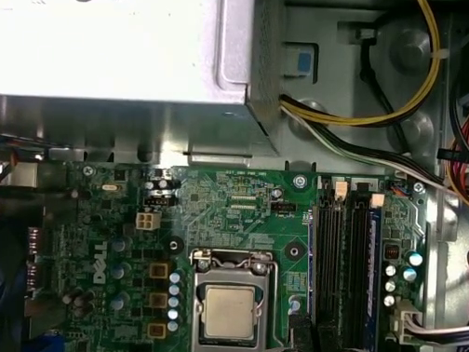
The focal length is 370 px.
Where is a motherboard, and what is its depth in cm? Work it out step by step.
Position in the image: (181, 267)
Endpoints: (50, 283), (421, 293)
Apparent span = sqrt((421 - 50)^2 + (293 - 283)^2) = 371 px
Real span ≈ 22.9 cm
Distance from the camera = focal length * real span / apparent span = 370 * 22.9 / 371 = 22.8 cm
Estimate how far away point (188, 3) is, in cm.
8.7
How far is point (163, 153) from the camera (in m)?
0.236
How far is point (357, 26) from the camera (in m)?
0.237
